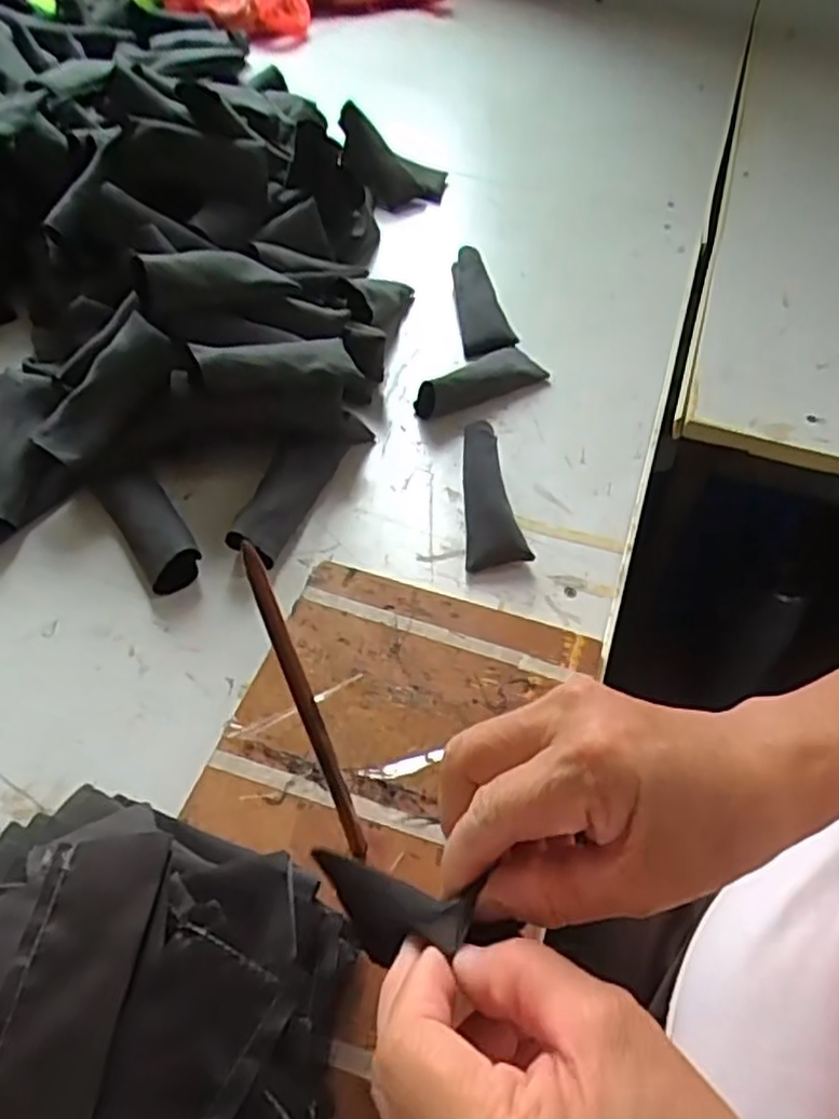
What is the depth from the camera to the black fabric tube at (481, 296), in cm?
61.0
